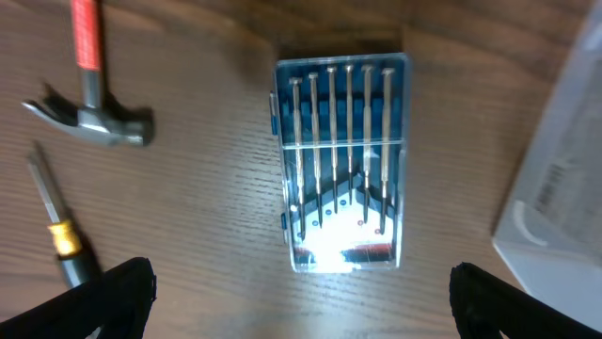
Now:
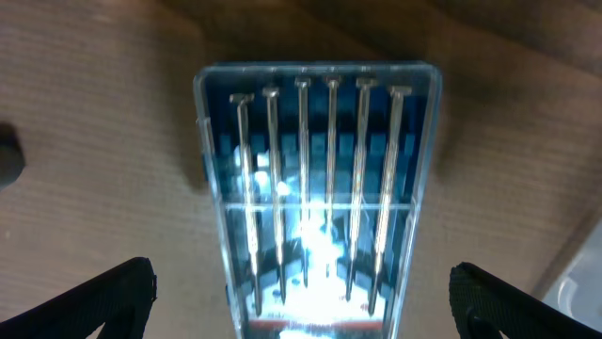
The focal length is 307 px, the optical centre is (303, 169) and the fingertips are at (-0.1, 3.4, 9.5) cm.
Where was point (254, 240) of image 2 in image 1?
[301, 175]
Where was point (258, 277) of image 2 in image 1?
[303, 207]
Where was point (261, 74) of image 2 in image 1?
[307, 65]
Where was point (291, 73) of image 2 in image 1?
[324, 63]
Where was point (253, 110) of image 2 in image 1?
[302, 87]
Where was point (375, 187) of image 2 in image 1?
[378, 134]
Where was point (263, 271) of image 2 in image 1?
[307, 201]
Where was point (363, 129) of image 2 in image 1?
[368, 96]
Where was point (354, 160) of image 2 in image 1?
[363, 116]
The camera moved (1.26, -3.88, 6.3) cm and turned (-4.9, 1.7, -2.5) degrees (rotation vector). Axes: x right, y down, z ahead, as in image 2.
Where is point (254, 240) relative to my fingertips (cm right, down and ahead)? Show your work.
Match in image 1: (301, 175)
Lens distortion: small
With the camera's turn undone = (301, 175) rotated by (4.9, -1.7, 2.5) degrees = (292, 148)
Shift in y = 148 - 240 = -92 px
Pixels from centre = 148 - 169 = -21 px
Depth = (focal length * move down - pixels from centre * move ahead) / shift = (307 * (-3.88) - (-21) * 6.3) / (-92) = (-1191.16 - (-132.3)) / (-92) = -1058.86 / (-92) = 11.5 cm
Right of the camera = (x - centre x) * depth / focal length = (254 - 303) * 11.5 / 307 = -1.8 cm
Down from the camera = (y - centre y) * depth / focal length = (240 - 169) * 11.5 / 307 = 2.7 cm
Offset = (right, down, depth) - fingertips = (-1.8, 2.7, 11.5) - (-0.1, 3.4, 9.5) = (-1.7, -0.7, 2.0) cm
Between the fingers? no
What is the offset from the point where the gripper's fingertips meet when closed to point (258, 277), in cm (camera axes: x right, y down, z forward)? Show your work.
Match in image 1: (303, 207)
Lens distortion: small
With the camera's turn undone = (303, 207) rotated by (4.9, -1.7, 2.5) degrees = (293, 180)
Shift in y = 180 - 277 = -97 px
Pixels from centre = 180 - 169 = 11 px
Depth = (focal length * move down - pixels from centre * move ahead) / shift = (307 * (-3.88) - 11 * 6.3) / (-97) = (-1191.16 - 69.3) / (-97) = -1260.46 / (-97) = 13.0 cm
Right of the camera = (x - centre x) * depth / focal length = (258 - 303) * 13.0 / 307 = -1.9 cm
Down from the camera = (y - centre y) * depth / focal length = (277 - 169) * 13.0 / 307 = 4.6 cm
Offset = (right, down, depth) - fingertips = (-1.9, 4.6, 13.0) - (-0.1, 3.4, 9.5) = (-1.8, 1.2, 3.5) cm
Between the fingers? no
